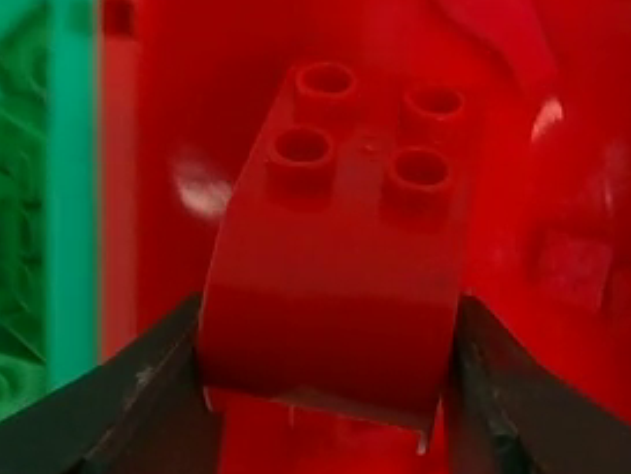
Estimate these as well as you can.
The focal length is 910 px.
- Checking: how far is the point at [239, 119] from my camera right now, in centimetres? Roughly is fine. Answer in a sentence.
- The depth of the point at [239, 119] is 20 centimetres.
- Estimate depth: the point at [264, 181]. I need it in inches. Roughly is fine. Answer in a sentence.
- Looking through the camera, the point at [264, 181] is about 5 inches away.
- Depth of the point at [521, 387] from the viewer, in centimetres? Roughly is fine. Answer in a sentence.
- The point at [521, 387] appears at a camera distance of 10 centimetres.
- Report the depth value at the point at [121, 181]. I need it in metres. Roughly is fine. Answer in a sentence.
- The camera is separated from the point at [121, 181] by 0.16 metres.
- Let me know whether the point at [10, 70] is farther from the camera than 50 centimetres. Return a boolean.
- false
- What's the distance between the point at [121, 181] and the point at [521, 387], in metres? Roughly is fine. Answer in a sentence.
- A straight line from the point at [121, 181] to the point at [521, 387] would be 0.09 metres long.
